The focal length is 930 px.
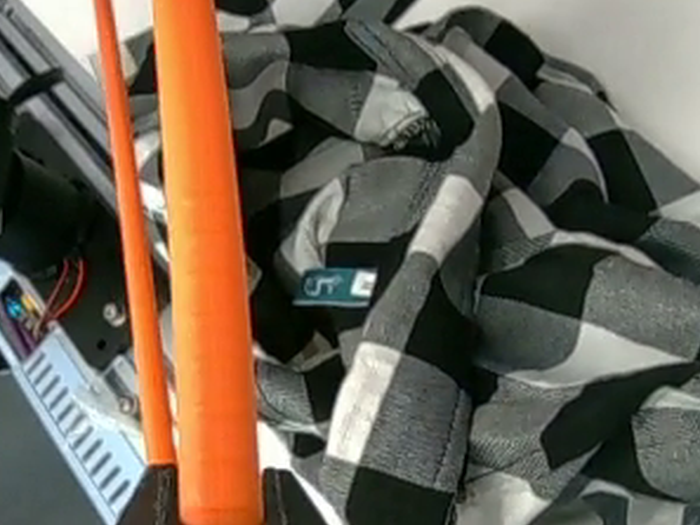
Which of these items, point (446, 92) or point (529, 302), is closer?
point (529, 302)

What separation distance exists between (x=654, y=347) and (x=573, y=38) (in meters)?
0.224

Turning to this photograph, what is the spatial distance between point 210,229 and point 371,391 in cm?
16.9

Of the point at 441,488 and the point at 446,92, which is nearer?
the point at 441,488

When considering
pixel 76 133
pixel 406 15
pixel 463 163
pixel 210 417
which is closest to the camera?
pixel 210 417

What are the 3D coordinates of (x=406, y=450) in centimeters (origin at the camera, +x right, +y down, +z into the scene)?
(1.7, 5.8, 28.2)

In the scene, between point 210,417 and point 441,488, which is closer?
point 210,417

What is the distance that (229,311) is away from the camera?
125 millimetres

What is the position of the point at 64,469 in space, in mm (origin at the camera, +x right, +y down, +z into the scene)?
(-167, 121, 518)

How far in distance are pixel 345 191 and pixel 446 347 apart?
102 mm

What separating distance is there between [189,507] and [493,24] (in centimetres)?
35.5

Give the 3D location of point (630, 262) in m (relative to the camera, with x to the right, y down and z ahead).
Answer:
(0.087, 0.001, 0.305)

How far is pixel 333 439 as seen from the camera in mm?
287

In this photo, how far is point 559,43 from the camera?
468 mm

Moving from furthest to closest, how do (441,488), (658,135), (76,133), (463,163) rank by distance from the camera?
(76,133), (658,135), (463,163), (441,488)

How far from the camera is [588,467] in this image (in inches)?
10.45

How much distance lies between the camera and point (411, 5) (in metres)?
0.513

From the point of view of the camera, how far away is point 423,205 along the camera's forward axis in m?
0.348

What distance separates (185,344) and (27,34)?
0.607 meters

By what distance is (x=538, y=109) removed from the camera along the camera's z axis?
40.9 cm

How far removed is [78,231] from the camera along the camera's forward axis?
545 millimetres

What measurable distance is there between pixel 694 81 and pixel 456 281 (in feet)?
0.599

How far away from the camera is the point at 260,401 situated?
346 mm
